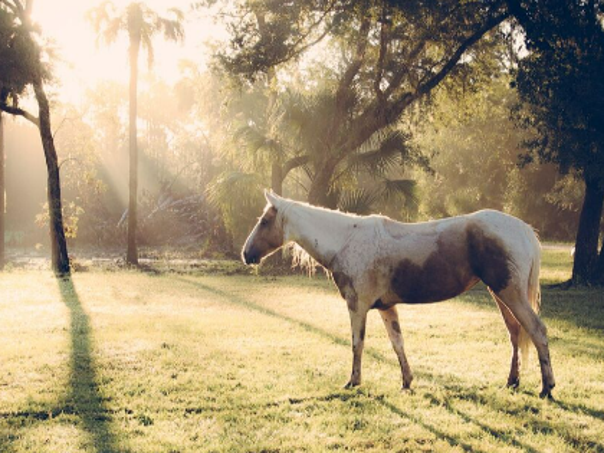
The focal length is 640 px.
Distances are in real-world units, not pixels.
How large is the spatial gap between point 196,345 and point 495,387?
14.2ft

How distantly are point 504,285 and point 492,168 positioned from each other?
99.4 feet

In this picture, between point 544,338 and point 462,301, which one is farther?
point 462,301

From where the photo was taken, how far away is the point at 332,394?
655 cm

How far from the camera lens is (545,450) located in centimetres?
492

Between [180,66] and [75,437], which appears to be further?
[180,66]

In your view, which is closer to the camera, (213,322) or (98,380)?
(98,380)

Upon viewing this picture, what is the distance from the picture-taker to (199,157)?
37456 mm

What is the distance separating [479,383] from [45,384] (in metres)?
4.79

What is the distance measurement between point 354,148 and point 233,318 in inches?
364

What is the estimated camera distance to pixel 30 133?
4912 cm

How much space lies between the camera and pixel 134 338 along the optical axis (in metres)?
9.71

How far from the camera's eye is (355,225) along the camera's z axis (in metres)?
6.80

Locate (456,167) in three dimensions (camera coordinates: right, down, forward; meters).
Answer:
(8.59, -3.28, 35.54)

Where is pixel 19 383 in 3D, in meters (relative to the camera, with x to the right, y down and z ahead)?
(-3.15, 1.75, 7.02)

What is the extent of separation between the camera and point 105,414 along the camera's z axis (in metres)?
5.87

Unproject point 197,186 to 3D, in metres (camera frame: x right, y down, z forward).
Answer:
(-6.08, -2.34, 36.86)

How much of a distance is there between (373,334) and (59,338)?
4935 mm

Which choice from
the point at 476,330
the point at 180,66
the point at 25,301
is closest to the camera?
the point at 476,330

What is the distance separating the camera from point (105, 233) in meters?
34.7

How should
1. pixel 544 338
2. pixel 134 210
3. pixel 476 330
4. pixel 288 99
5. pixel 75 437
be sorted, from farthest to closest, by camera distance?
pixel 134 210, pixel 288 99, pixel 476 330, pixel 544 338, pixel 75 437

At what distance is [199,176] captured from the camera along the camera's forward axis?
36179 mm

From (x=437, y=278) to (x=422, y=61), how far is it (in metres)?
13.7
